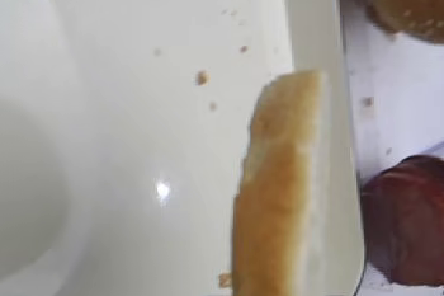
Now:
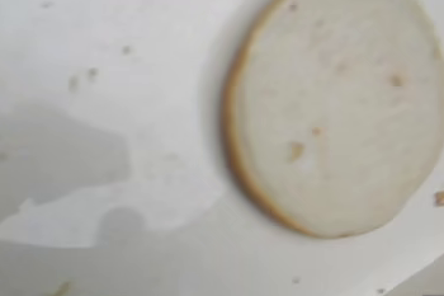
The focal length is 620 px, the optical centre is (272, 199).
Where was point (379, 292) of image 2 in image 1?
out of view
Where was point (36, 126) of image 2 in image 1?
out of view
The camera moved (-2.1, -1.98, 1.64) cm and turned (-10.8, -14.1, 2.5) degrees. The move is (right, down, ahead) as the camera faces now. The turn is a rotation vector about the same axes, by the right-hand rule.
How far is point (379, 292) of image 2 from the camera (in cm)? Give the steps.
In image 1: out of view, so can't triangulate
Estimated depth ≈ 25.6 cm
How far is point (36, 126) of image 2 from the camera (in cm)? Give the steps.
In image 1: out of view, so can't triangulate
Estimated depth ≈ 17.1 cm
